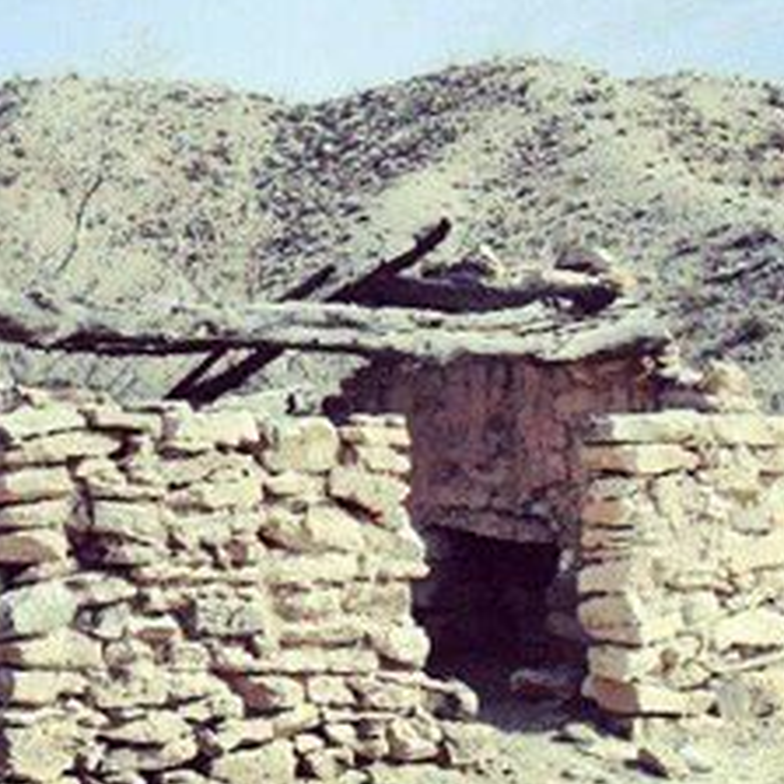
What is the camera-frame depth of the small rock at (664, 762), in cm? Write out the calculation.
Edge pixels: (634, 754), (686, 775)
True span across the line of sight: about 23.6 cm
Apparent span = sqrt((686 - 634)^2 + (775 - 754)^2) = 56 px
Focal length: about 1680 px
Depth = focal length * true span / apparent span = 1680 * 23.6 / 56 = 708.0 cm
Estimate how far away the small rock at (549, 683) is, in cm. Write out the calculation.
Edge pixels: (507, 685), (579, 684)
True span across the line of sight: about 34.9 cm
Apparent span = sqrt((579 - 507)^2 + (685 - 684)^2) = 72 px
Depth = focal length * true span / apparent span = 1680 * 34.9 / 72 = 814.3 cm
